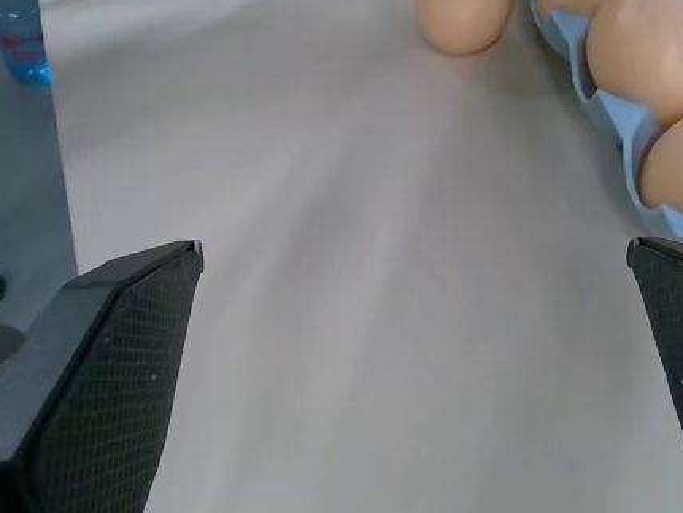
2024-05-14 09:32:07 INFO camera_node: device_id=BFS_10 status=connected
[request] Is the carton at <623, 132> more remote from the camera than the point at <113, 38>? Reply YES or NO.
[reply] NO
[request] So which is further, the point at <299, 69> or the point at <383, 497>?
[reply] point at <299, 69>
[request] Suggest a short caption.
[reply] An open gripper near brown eggs and a blue tray.
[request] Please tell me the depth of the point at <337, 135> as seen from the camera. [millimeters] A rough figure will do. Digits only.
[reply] 242
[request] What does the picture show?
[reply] A gripper's two dark jaws are open over a pale surface, with brown eggs and part of a light blue egg tray at the top right.
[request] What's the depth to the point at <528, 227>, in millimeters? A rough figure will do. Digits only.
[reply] 201
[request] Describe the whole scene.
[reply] Two dark gripper jaws with textured inner faces reach in from the left and right over a smooth, whitish surface. At the top right, brown eggs sit in a light blue tray, and another egg is outside it near the top edge. A clear blue object with some red on it is partly visible in the top left corner.
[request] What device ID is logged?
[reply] BFS_10
